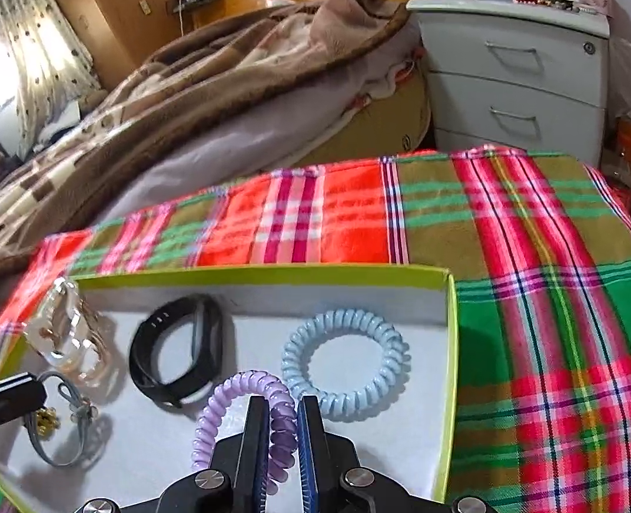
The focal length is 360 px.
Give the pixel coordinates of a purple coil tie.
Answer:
(244, 417)

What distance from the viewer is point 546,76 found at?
511 millimetres

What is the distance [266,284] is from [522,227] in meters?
0.149

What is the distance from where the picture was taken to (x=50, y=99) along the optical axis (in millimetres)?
1796

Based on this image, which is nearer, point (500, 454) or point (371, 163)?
point (500, 454)

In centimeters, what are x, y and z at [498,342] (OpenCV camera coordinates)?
(8.4, 3.5, 14.6)

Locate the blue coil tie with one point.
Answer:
[344, 361]

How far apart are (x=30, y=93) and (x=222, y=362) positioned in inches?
102.14

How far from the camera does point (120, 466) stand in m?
0.140

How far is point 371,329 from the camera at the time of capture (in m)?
0.159

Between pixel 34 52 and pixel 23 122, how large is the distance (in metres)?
0.518

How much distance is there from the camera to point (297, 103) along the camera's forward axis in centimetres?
55.5

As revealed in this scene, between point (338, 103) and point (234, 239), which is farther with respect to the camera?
point (338, 103)

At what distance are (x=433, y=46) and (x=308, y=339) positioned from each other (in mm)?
722

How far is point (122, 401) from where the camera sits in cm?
17.0

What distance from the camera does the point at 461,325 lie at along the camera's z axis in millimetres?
158

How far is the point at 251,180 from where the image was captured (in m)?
0.290

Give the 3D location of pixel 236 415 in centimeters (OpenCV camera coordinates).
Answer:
(-3.1, 6.2, 13.0)
